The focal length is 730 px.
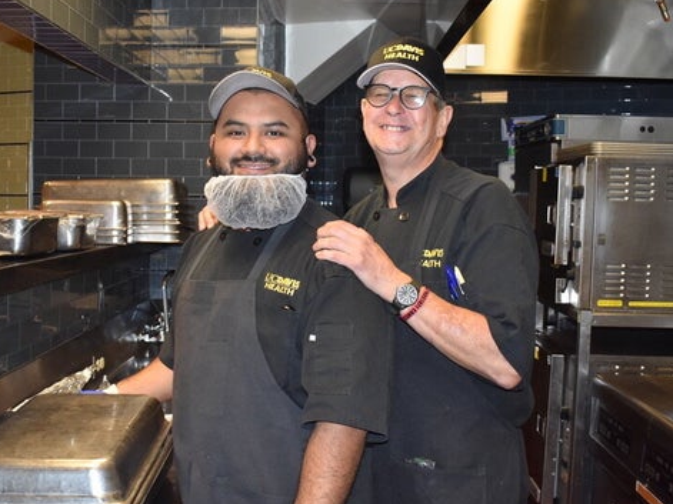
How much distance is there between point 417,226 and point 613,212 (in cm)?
165

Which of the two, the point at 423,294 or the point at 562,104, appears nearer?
the point at 423,294

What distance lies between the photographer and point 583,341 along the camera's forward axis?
3.26 m

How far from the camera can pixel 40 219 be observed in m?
2.23

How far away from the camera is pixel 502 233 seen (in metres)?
1.72

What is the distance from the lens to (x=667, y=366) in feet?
10.7

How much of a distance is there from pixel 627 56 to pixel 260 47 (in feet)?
6.41

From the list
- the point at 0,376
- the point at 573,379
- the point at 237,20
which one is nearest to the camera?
the point at 0,376

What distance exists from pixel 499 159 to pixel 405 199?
4.29 meters

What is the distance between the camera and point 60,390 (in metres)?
2.39

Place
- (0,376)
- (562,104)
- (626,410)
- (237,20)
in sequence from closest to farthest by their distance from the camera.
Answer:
(0,376) < (626,410) < (237,20) < (562,104)

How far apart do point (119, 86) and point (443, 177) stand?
106 inches

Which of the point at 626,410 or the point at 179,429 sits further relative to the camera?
the point at 626,410

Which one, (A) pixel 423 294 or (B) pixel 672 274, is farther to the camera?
(B) pixel 672 274

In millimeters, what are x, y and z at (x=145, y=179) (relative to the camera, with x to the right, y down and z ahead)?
(-935, -356, 3504)

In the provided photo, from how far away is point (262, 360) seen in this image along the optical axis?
1442mm

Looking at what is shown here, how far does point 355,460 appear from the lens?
1.37 metres

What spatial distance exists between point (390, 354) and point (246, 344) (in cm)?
29

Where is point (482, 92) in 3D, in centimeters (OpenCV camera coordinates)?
(119, -131, 601)

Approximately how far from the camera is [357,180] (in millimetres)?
6166

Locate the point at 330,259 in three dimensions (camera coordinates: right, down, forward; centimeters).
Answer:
(-1, 1, 146)

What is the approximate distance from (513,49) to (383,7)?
156 cm

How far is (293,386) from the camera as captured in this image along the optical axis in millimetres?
1450
